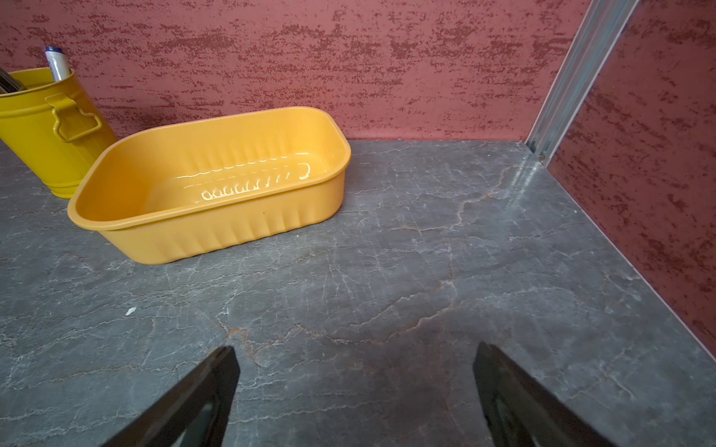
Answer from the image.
The lateral move that lines the hand up with the yellow bucket at x=56, y=131 is 32.1 centimeters left.
